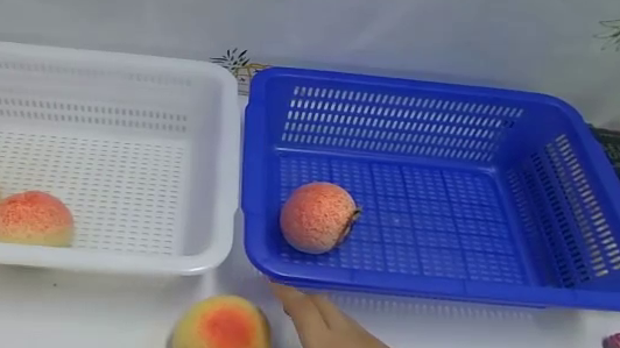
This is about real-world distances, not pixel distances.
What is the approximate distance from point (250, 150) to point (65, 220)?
0.592ft

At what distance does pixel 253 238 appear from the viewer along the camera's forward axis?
428 mm

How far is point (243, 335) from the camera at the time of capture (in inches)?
15.86

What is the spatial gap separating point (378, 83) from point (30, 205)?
384mm

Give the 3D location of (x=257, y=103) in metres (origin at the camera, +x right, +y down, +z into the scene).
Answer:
(-0.052, -0.076, 0.522)

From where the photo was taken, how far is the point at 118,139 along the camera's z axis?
0.57 m

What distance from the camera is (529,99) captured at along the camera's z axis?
2.029 feet

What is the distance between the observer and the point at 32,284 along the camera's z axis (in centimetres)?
45.1

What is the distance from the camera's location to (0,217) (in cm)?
41.1

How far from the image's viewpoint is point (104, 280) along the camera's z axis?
465 millimetres

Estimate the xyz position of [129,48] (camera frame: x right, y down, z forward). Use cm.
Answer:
(-20.1, -15.8, 57.2)

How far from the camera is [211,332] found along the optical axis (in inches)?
15.71

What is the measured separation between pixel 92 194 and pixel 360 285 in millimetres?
290

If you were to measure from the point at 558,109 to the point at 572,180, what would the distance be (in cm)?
8.3

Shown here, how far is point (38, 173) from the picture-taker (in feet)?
1.72

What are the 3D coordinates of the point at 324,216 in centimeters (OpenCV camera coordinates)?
(1.2, 4.3, 49.4)

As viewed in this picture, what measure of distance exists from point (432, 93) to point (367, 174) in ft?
0.39
